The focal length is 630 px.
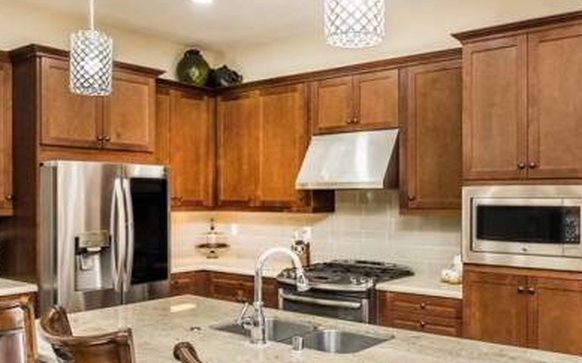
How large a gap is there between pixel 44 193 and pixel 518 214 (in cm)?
299

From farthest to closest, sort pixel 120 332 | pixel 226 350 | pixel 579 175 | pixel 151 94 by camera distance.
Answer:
pixel 151 94 → pixel 579 175 → pixel 226 350 → pixel 120 332

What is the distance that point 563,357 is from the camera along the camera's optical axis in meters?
2.14

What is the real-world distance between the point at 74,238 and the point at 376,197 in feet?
7.65

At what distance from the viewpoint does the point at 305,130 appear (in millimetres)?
5152

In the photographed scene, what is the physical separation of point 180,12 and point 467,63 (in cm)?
231

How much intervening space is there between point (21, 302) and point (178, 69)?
151 inches

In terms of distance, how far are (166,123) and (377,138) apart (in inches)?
71.6

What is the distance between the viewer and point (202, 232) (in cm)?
609

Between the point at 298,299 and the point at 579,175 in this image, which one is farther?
the point at 298,299

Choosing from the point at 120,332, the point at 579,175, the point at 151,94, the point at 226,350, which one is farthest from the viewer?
the point at 151,94

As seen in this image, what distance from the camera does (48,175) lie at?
13.7ft

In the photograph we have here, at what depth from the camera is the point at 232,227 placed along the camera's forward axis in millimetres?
6086

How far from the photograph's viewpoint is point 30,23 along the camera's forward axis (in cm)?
487

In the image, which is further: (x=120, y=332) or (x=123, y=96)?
(x=123, y=96)

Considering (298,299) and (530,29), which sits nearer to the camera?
(530,29)

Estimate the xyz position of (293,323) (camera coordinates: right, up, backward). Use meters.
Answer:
(0.01, -0.66, -2.82)

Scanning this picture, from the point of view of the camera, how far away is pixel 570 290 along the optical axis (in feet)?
11.1

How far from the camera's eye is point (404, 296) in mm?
4088

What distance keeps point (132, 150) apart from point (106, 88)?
214cm

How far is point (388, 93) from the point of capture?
4662 mm

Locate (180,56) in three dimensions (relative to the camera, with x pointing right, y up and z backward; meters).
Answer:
(-1.02, 1.13, -5.98)

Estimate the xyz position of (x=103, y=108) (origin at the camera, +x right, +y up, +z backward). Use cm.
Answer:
(-136, 52, -468)
